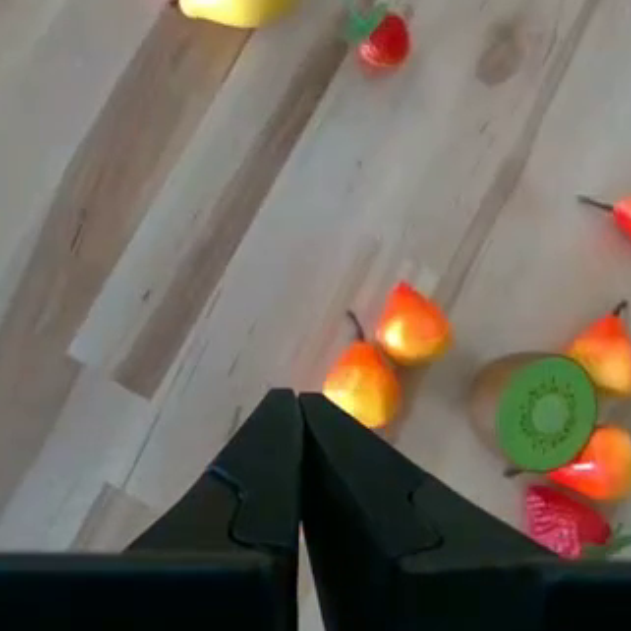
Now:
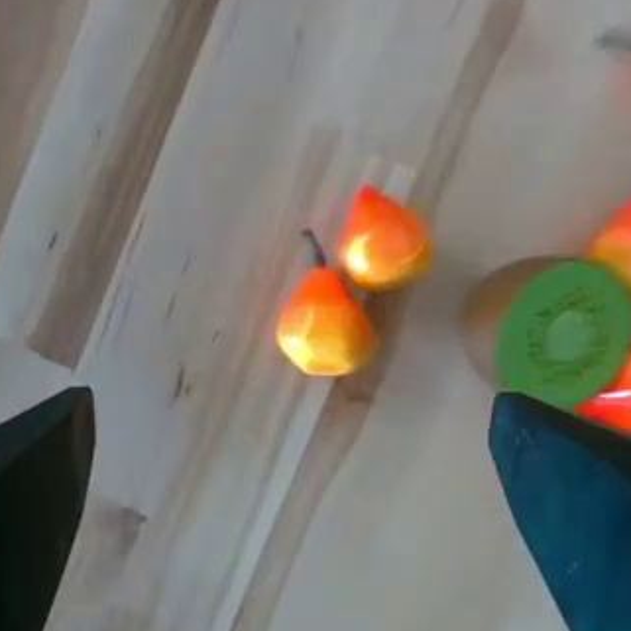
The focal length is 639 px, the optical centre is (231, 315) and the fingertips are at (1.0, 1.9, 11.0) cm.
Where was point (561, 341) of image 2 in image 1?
[542, 417]
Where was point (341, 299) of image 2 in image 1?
[377, 366]
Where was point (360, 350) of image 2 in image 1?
[391, 408]
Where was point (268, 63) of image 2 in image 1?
[334, 181]
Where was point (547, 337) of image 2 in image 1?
[533, 412]
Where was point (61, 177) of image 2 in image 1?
[162, 245]
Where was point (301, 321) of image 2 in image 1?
[347, 378]
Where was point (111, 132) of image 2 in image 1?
[206, 215]
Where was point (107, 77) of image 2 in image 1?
[210, 172]
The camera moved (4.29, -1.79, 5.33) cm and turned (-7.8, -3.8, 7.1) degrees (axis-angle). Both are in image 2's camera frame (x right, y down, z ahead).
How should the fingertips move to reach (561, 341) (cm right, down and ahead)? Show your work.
Match in image 1: (542, 417)
Lens distortion: small
With the camera's turn undone = (542, 417) rotated by (7.8, 3.8, -7.1) degrees = (598, 289)
Shift in y = 289 - 341 = -52 px
Pixels from centre = 289 - 315 = -26 px
Depth = (focal length · move down - pixels from centre · move ahead) / shift = (639 · (-1.79) - (-26) · 5.33) / (-52) = (-1143.81 - (-138.58)) / (-52) = -1005.23 / (-52) = 19.3 cm
Right of the camera = (x - centre x) · depth / focal length = (561 - 231) · 19.3 / 639 = 10.0 cm
Down from the camera = (y - centre y) · depth / focal length = (341 - 315) · 19.3 / 639 = 0.8 cm
Offset = (right, down, depth) - fingertips = (10.0, 0.8, 19.3) - (1.0, 1.9, 11.0) = (9.0, -1.1, 8.3) cm
Between the fingers? no
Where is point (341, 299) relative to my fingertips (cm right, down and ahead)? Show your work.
Match in image 1: (377, 366)
Lens distortion: small
With the camera's turn undone = (377, 366) rotated by (7.8, 3.8, -7.1) degrees = (422, 258)
Shift in x = 422 - 341 = 81 px
Pixels from centre = 422 - 231 = 191 px
Depth = (focal length · move right - pixels from centre · move ahead) / shift = (639 · 4.29 - 191 · 5.33) / 81 = (2741.31 - 1018.03) / 81 = 1723.28 / 81 = 21.3 cm
Right of the camera = (x - centre x) · depth / focal length = (341 - 231) · 21.3 / 639 = 3.7 cm
Down from the camera = (y - centre y) · depth / focal length = (299 - 315) · 21.3 / 639 = -0.5 cm
Offset = (right, down, depth) - fingertips = (3.7, -0.5, 21.3) - (1.0, 1.9, 11.0) = (2.7, -2.4, 10.3) cm
Between the fingers? no
